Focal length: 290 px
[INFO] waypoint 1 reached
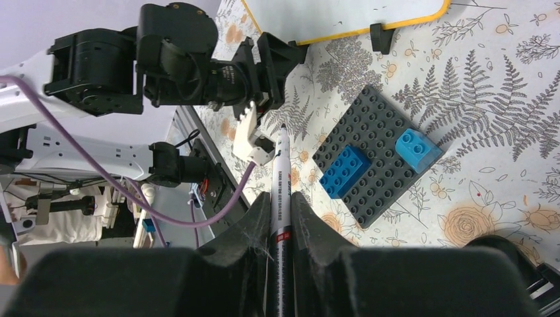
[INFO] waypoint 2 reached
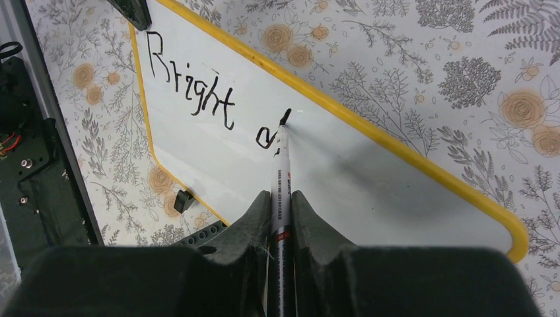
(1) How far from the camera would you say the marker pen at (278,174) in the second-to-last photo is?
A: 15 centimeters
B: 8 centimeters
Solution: A: 15 centimeters
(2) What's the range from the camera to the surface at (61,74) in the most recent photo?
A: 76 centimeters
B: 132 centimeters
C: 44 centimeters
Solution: C: 44 centimeters
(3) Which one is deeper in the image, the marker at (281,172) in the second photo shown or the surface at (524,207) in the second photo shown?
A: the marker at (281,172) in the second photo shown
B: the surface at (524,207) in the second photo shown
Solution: B: the surface at (524,207) in the second photo shown
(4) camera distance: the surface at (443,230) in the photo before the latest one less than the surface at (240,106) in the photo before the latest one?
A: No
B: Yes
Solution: B: Yes
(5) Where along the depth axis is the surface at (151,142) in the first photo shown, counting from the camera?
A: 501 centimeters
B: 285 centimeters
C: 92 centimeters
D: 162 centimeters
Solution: C: 92 centimeters
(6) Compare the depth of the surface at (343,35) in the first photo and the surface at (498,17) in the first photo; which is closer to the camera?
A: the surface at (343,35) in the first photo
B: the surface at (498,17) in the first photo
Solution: B: the surface at (498,17) in the first photo
